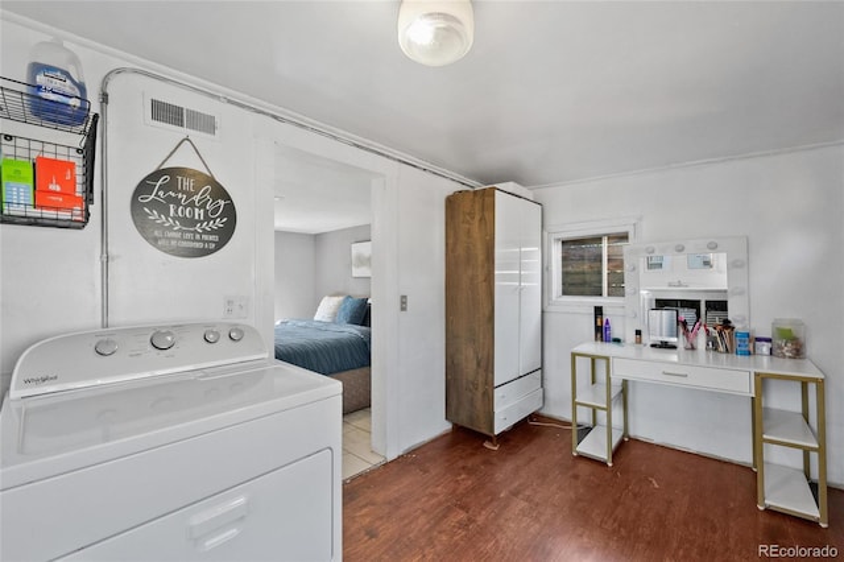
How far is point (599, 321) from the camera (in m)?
3.10
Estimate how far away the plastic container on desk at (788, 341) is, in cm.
240.4
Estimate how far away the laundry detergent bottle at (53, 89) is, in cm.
131.0
